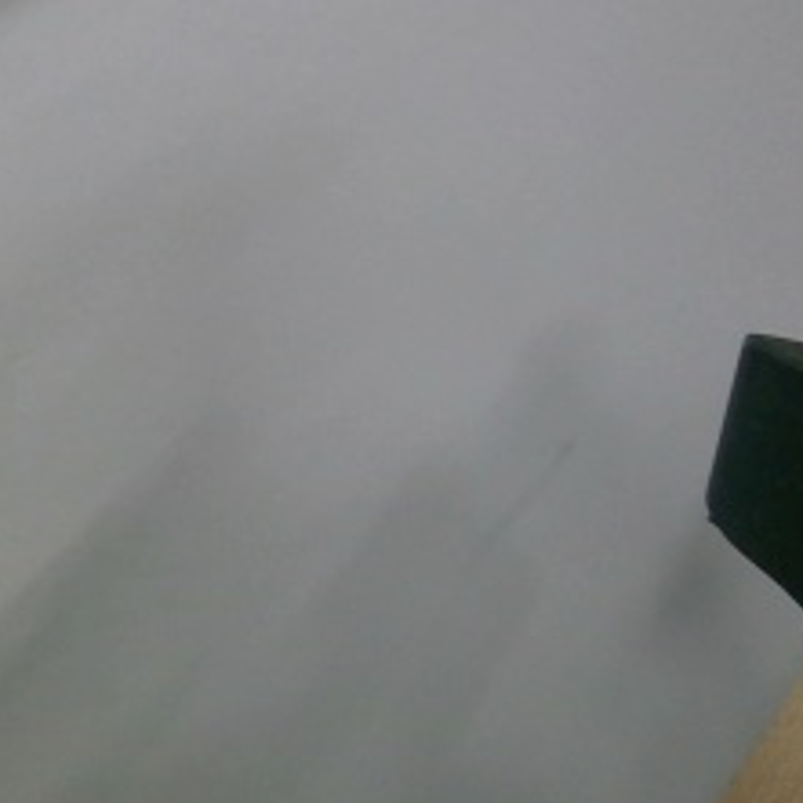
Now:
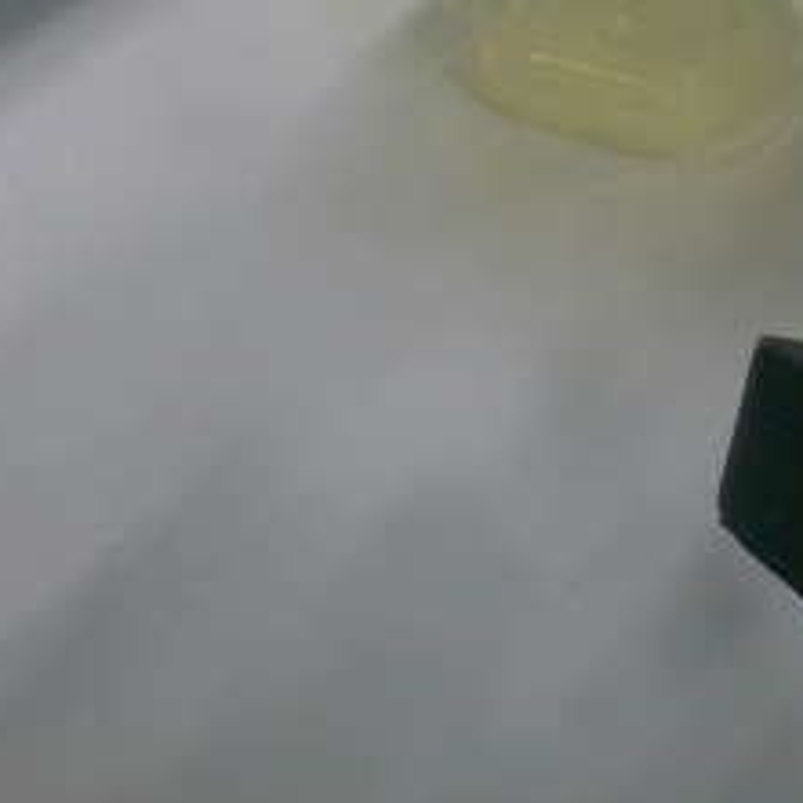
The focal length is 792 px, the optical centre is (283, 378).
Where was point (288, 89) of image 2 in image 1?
[210, 50]
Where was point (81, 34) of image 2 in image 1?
out of view
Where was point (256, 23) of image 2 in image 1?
out of view
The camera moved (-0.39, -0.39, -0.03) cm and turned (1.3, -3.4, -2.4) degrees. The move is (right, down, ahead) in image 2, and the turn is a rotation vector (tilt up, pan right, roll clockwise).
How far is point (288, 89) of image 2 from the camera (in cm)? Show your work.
In image 1: (210, 50)
Lens distortion: small
With the camera's turn undone = (210, 50) rotated by (-1.3, 3.4, 2.4) degrees = (271, 70)
Shift in y = 70 - 89 = -19 px
Pixels from centre = 70 - 378 = -308 px
Depth = (focal length * move down - pixels from centre * move ahead) / shift = (792 * (-0.39) - (-308) * (-0.03)) / (-19) = (-308.88 - 9.24) / (-19) = -318.12 / (-19) = 16.7 cm
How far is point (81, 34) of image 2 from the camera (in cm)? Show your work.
In image 1: out of view, so can't triangulate
Depth ~ 18.3 cm
